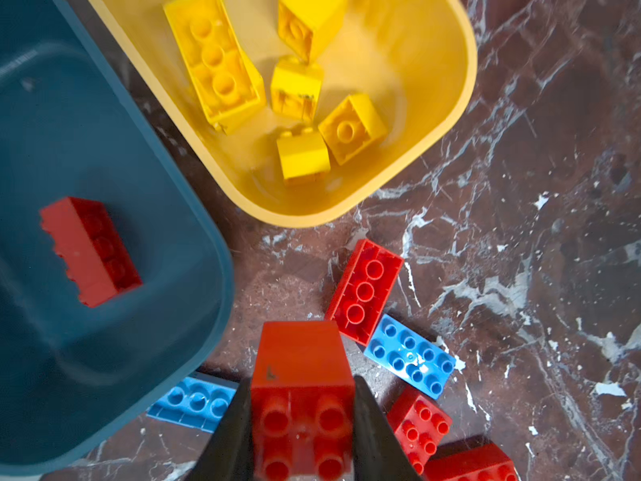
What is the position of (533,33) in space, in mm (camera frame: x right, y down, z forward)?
(176, -161, 235)

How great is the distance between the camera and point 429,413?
0.197 metres

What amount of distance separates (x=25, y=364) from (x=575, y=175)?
429 mm

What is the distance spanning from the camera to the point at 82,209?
161 millimetres

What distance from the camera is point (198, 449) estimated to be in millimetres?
197

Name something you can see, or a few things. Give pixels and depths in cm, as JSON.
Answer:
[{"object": "yellow container", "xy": [444, 124], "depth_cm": 15.3}, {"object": "dark teal container", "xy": [25, 124], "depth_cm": 17.8}, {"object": "red lego", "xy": [301, 375], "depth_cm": 8.5}]

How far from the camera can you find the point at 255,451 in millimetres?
79

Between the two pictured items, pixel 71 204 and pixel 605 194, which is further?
pixel 605 194

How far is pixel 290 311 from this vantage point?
207 mm

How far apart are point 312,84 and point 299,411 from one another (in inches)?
6.69

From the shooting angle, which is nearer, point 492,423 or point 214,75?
point 214,75

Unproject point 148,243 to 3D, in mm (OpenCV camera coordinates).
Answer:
(-127, 2, 190)

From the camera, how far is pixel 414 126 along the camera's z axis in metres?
0.190

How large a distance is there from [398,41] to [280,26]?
0.085 m

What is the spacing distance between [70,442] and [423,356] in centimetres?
21.4

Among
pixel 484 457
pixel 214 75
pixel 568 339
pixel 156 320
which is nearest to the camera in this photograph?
pixel 214 75

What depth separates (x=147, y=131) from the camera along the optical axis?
0.131m

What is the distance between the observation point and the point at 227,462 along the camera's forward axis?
0.059 metres
